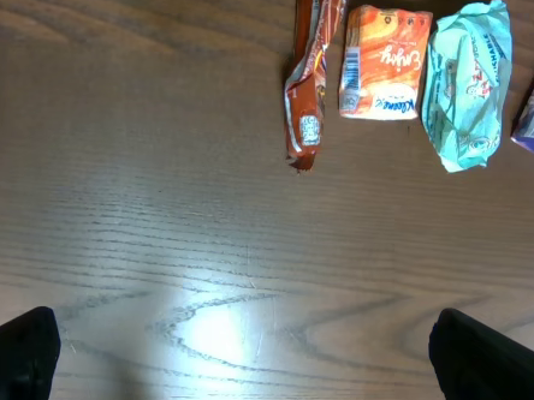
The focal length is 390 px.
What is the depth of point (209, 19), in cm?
27.0
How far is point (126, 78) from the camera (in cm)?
27.2
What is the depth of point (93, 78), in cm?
26.9
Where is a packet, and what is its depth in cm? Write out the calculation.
Pixel: (469, 48)
Edge pixels: (457, 170), (476, 3)
Size in the image = sqrt((476 - 457)**2 + (170 - 3)**2) = 168 px
True size ~ 11.2 cm
Depth = focal length * true size / size in the image = 390 * 11.2 / 168 = 26.0 cm
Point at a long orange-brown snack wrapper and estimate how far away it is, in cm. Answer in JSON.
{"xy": [325, 15], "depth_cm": 24.4}
